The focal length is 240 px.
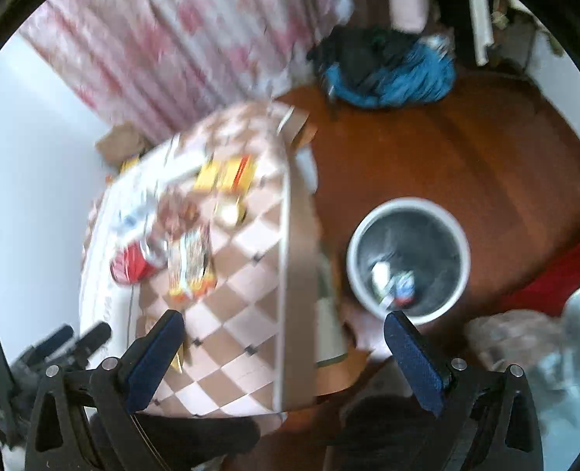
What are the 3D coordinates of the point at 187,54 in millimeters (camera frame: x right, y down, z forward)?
(-444, -806, 760)

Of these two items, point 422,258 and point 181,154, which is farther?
point 422,258

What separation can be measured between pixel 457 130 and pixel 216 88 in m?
1.136

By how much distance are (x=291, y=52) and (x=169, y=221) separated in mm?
1061

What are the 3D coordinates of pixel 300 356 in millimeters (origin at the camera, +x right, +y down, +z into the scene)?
(13, 139, 252)

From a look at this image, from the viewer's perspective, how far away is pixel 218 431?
1.179 feet

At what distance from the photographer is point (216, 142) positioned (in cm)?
43.0

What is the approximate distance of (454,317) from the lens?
55.5 centimetres

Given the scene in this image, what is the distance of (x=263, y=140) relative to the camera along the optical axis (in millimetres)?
396

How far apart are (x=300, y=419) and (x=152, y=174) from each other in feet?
2.535

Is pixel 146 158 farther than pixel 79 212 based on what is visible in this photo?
No

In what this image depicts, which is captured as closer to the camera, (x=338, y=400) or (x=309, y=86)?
(x=338, y=400)

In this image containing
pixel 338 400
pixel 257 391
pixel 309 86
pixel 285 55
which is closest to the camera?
pixel 257 391

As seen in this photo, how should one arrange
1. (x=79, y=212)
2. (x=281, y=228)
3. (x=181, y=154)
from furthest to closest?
1. (x=79, y=212)
2. (x=181, y=154)
3. (x=281, y=228)

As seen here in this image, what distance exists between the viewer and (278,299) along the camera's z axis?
0.934ft

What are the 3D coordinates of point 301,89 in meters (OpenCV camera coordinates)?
(0.066, -0.773, 1.096)

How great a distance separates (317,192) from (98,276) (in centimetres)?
71.7

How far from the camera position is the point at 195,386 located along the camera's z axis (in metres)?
0.267

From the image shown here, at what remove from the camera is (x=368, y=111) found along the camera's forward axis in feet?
3.004

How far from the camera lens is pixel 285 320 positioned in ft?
0.895

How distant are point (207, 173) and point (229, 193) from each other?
0.202 ft

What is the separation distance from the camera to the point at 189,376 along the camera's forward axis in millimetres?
274

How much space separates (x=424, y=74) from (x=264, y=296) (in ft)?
3.277
